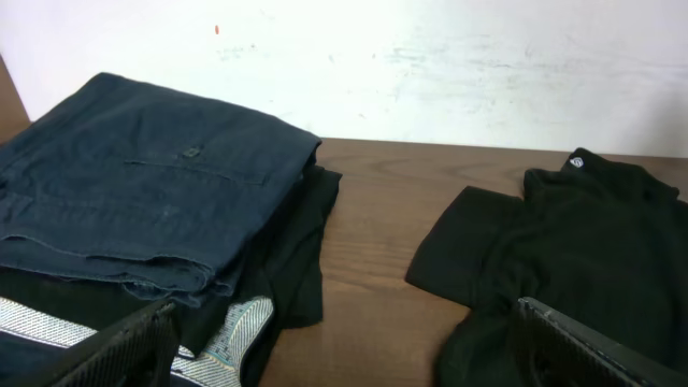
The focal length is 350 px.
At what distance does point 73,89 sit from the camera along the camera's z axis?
580mm

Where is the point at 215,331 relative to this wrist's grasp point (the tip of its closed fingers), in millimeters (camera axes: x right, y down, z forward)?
(-87, 59, 139)

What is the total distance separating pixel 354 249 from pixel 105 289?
217 millimetres

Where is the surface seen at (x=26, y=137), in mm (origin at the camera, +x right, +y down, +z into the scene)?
(-255, -46, 276)

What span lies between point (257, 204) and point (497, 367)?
217 mm

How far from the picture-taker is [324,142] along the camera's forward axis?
58.5 centimetres

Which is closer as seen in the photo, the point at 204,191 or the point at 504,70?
the point at 204,191

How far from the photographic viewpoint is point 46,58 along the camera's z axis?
0.55 m

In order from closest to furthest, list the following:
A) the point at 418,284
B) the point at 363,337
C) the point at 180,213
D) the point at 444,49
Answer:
the point at 180,213, the point at 363,337, the point at 418,284, the point at 444,49

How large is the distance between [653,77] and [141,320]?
2.365 feet

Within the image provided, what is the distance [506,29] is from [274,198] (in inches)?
17.59

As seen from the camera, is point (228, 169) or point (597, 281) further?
point (597, 281)

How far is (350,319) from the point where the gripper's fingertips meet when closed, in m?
0.21

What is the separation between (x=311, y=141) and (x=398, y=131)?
0.29 metres

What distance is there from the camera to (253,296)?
0.820 feet

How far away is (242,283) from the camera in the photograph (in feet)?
0.82

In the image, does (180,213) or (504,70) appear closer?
(180,213)

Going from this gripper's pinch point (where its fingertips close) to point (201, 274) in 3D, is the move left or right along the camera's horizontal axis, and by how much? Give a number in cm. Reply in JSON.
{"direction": "left", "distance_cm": 9.0}

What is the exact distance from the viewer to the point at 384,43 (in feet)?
1.70

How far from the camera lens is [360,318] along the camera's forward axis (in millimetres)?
293

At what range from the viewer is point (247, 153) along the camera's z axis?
0.30 metres

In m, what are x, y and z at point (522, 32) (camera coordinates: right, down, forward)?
(0.260, -0.237, 0.508)

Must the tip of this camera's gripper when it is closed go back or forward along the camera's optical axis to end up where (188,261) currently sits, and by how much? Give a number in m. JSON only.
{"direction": "forward", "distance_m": 0.126}

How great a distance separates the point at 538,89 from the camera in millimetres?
549

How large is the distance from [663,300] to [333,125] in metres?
0.47

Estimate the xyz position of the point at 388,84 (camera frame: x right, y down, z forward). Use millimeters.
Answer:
(67, -173, 551)

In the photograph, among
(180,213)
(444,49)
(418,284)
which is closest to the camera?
(180,213)
